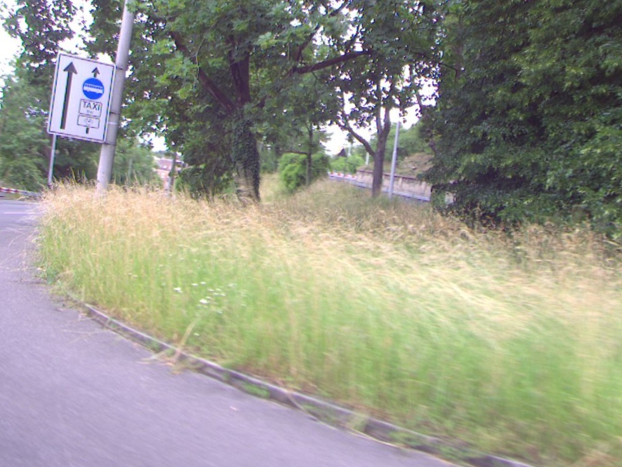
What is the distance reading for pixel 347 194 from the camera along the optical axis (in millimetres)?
44235

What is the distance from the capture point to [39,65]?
2014cm

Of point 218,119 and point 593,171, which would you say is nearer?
point 593,171

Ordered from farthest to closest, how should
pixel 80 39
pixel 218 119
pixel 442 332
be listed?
1. pixel 218 119
2. pixel 80 39
3. pixel 442 332

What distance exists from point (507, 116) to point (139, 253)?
9.45m

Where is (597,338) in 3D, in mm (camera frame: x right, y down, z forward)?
(1713, 601, 3785)

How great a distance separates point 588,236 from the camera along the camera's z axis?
9.06 meters

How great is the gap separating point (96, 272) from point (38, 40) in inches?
564

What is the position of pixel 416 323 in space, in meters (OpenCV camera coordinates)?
(0.76, 0.62, 4.54)

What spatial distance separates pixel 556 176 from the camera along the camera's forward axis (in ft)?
39.3

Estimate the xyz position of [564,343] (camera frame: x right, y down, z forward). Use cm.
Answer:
(163, 68, 407)

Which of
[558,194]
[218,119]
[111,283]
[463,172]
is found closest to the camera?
[111,283]

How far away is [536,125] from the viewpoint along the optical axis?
1341cm

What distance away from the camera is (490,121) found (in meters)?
13.8

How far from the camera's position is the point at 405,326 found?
196 inches

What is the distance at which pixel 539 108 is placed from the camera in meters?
13.4

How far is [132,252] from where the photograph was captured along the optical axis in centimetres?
709

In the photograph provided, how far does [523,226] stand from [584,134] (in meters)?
2.45

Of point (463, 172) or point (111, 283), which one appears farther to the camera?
point (463, 172)

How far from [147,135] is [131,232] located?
24437 millimetres

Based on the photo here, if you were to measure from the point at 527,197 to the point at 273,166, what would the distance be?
4734 centimetres

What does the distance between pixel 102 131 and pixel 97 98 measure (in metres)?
0.73

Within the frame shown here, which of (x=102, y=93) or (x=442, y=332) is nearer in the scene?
(x=442, y=332)
